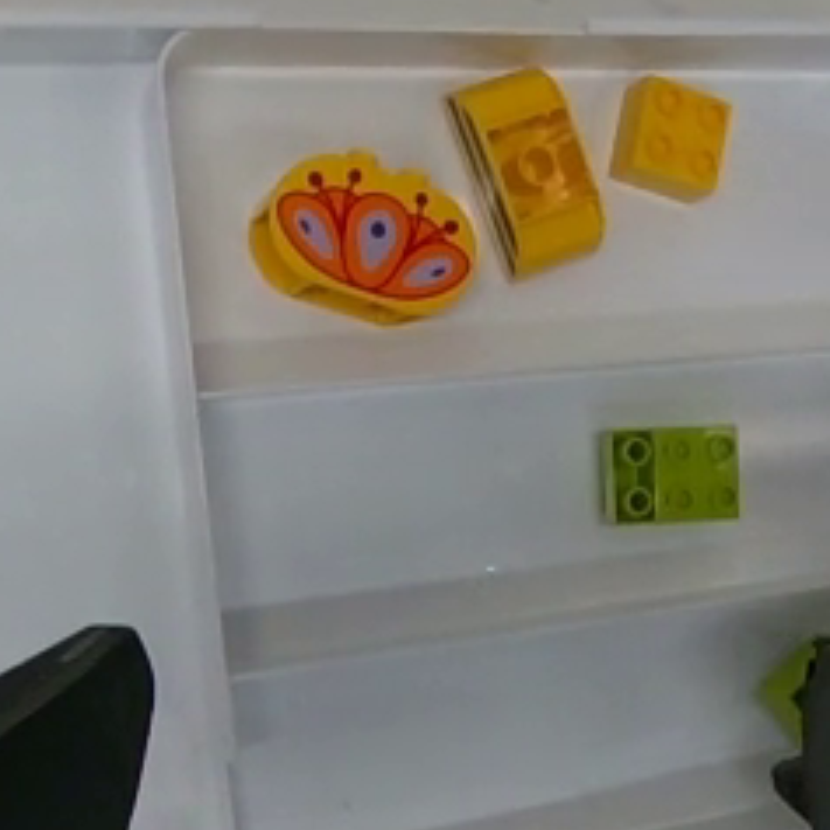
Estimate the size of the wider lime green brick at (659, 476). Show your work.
True size ≈ 4.6 cm
Edges: (604, 478), (737, 474)
Size in the image = √((737 - 604)² + (478 - 474)²) = 133 px
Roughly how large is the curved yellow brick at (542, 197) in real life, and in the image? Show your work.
True size ≈ 6.0 cm
Edges: (499, 78), (567, 262)
Size in the image = √((567 - 499)² + (262 - 78)²) = 196 px
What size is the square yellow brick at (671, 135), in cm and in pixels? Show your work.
True size ≈ 3.6 cm
Edges: (657, 195), (684, 86)
Size in the image = √((684 - 657)² + (195 - 86)²) = 112 px
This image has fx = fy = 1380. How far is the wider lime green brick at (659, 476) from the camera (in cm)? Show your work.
Depth = focal length · true size / size in the image = 1380 · 4.6 / 133 = 47.7 cm
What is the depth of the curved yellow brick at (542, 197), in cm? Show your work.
Depth = focal length · true size / size in the image = 1380 · 6.0 / 196 = 42.2 cm
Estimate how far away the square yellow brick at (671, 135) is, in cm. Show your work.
Depth = focal length · true size / size in the image = 1380 · 3.6 / 112 = 44.4 cm
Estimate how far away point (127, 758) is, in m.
0.145
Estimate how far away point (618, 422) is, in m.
0.462
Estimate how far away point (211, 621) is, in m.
0.408
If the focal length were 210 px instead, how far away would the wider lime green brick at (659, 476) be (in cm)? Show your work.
Depth = focal length · true size / size in the image = 210 · 4.6 / 133 = 7.3 cm
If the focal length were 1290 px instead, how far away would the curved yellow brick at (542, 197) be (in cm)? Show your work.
Depth = focal length · true size / size in the image = 1290 · 6.0 / 196 = 39.5 cm
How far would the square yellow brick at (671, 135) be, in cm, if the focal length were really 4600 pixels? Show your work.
Depth = focal length · true size / size in the image = 4600 · 3.6 / 112 = 147.9 cm
